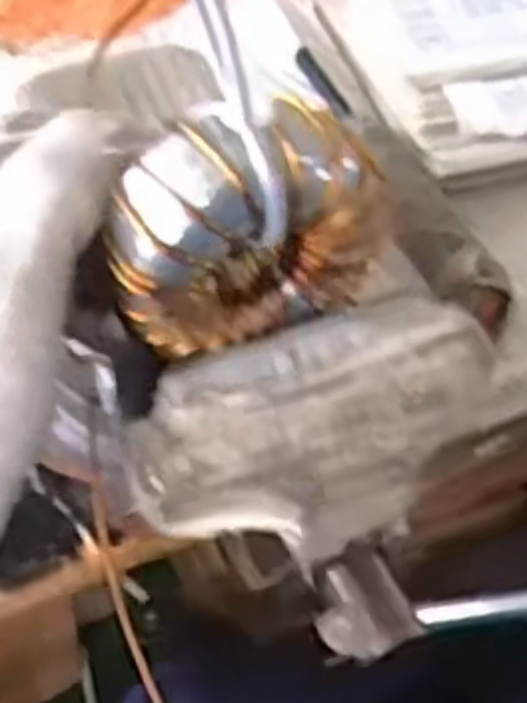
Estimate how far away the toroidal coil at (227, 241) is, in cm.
32.5
